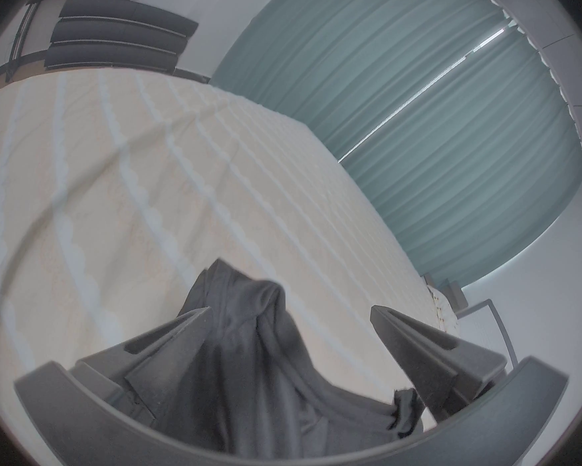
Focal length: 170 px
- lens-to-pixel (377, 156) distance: 115.0 cm.
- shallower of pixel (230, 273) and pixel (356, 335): Pixel (230, 273).
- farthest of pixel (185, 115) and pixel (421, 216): Pixel (421, 216).
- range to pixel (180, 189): 16.9 cm.
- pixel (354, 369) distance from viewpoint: 19.9 cm.
